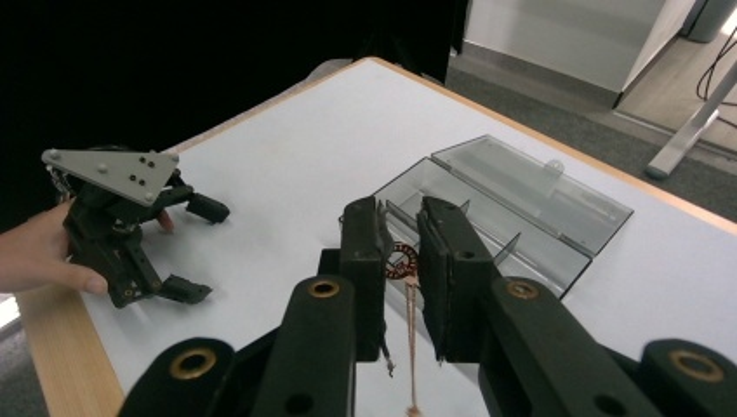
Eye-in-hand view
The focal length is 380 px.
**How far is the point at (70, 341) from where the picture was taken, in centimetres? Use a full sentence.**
Along the camera's viewing axis, the point at (70, 341) is 34 centimetres out.

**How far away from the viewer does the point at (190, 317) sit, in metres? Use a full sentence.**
From the lens, the point at (190, 317) is about 0.34 metres away.

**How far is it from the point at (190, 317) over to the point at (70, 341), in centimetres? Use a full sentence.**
The estimated distance from the point at (70, 341) to the point at (190, 317) is 11 centimetres.

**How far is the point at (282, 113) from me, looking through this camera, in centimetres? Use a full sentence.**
The point at (282, 113) is at a depth of 54 centimetres.

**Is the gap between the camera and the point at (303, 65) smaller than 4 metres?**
Yep.

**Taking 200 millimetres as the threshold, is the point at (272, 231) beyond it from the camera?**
Yep.

